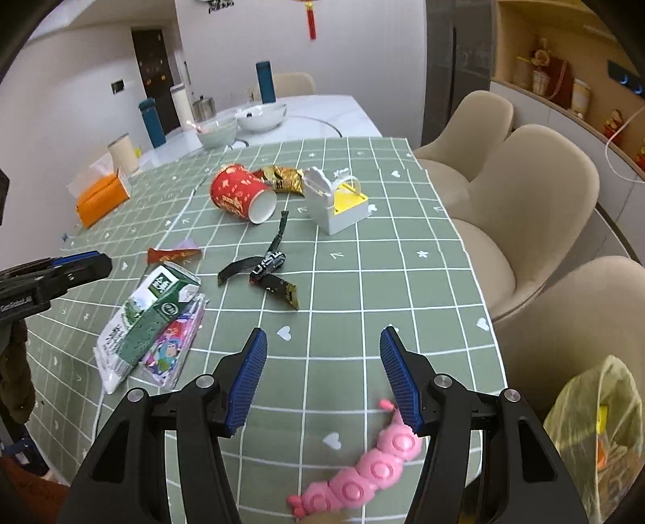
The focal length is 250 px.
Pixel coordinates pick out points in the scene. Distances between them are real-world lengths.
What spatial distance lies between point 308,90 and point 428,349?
144.6cm

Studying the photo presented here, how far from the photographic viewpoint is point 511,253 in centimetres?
66.2

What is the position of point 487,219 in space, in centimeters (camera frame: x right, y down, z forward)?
(59.0, -18.8, 73.7)

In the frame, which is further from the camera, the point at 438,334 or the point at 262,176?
the point at 262,176

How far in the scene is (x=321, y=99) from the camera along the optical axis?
869 mm

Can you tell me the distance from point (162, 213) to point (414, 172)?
0.473 m

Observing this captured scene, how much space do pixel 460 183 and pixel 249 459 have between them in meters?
1.184

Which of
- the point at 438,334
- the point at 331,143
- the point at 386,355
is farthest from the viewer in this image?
the point at 331,143

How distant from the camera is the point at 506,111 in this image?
0.628 meters

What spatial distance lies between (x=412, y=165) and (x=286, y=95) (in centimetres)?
112.7

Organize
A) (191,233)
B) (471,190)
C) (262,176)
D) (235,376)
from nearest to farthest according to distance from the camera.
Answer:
(235,376) < (191,233) < (262,176) < (471,190)

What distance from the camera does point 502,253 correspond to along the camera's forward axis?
2.324 ft

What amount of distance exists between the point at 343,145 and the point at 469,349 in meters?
0.462

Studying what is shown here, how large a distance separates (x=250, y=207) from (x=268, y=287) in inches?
4.80

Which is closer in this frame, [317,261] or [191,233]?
[317,261]

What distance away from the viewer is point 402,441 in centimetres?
13.8

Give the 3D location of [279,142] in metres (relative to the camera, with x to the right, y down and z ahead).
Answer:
(-0.104, -0.312, 0.538)

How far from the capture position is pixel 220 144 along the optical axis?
0.546m

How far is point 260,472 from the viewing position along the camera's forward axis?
14.6 cm

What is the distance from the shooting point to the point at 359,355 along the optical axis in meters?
0.209

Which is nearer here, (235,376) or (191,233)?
(235,376)

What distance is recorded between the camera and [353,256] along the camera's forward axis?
28.2 centimetres

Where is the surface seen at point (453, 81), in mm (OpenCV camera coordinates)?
(788, -1152, 1021)
